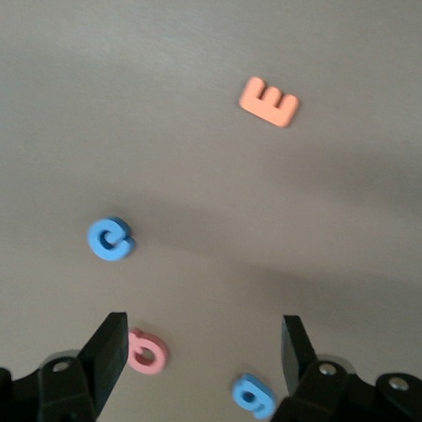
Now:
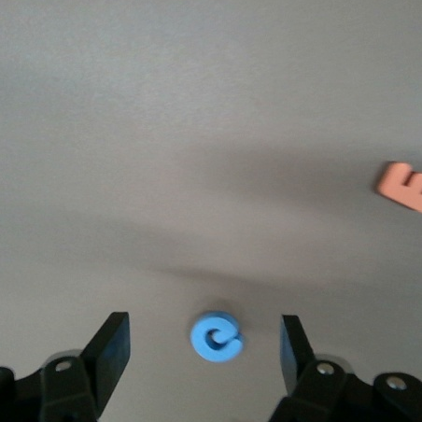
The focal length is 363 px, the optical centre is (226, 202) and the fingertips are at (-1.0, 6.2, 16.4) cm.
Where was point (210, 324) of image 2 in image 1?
[103, 225]
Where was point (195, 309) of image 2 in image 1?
[94, 213]
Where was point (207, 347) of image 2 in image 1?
[100, 246]
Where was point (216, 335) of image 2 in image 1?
[108, 236]
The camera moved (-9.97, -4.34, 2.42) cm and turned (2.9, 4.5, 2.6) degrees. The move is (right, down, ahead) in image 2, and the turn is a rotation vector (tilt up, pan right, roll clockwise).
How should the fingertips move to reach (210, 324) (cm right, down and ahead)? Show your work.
Match in image 1: (103, 225)
Lens distortion: small
With the camera's turn undone = (103, 225) rotated by (-2.9, -4.5, -2.6) degrees = (71, 251)
Shift in x = 71 − 210 = -139 px
Pixels from centre = 71 − 226 = -155 px
Depth = (focal length × move right − pixels from centre × move ahead) ÷ shift = (363 × (-9.97) − (-155) × 2.42) ÷ (-139) = (-3619.11 − (-375.1)) ÷ (-139) = -3244.01 ÷ (-139) = 23.3 cm
Right of the camera = (x − centre x) × depth ÷ focal length = (210 − 226) × 23.3 ÷ 363 = -1.0 cm
Down from the camera = (y − centre y) × depth ÷ focal length = (324 − 202) × 23.3 ÷ 363 = 7.8 cm
From the fingertips = (right, down, depth) − fingertips = (-1.0, 7.8, 23.3) − (-1.0, 6.2, 16.4) = (0.0, 1.6, 6.9) cm
Between the fingers? no
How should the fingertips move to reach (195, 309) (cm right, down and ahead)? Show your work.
Match in image 1: (94, 213)
Lens distortion: small
With the camera's turn undone = (94, 213) rotated by (-2.9, -4.5, -2.6) degrees = (61, 239)
Shift in x = 61 − 195 = -134 px
Pixels from centre = 61 − 226 = -165 px
Depth = (focal length × move right − pixels from centre × move ahead) ÷ shift = (363 × (-9.97) − (-165) × 2.42) ÷ (-134) = (-3619.11 − (-399.3)) ÷ (-134) = -3219.81 ÷ (-134) = 24.0 cm
Right of the camera = (x − centre x) × depth ÷ focal length = (195 − 226) × 24.0 ÷ 363 = -2.0 cm
Down from the camera = (y − centre y) × depth ÷ focal length = (309 − 202) × 24.0 ÷ 363 = 7.1 cm
From the fingertips = (right, down, depth) − fingertips = (-2.0, 7.1, 24.0) − (-1.0, 6.2, 16.4) = (-1.0, 0.9, 7.6) cm
Between the fingers? no
